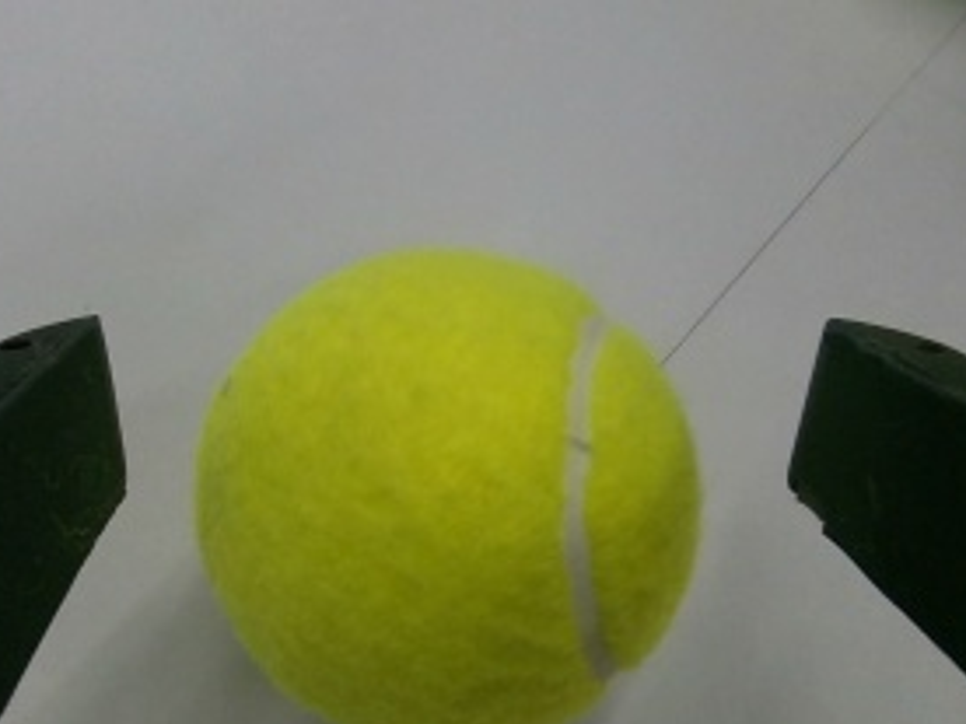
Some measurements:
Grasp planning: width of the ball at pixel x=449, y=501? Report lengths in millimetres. My estimate is 57 mm.
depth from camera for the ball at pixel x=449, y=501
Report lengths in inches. It's about 2.9 in away.
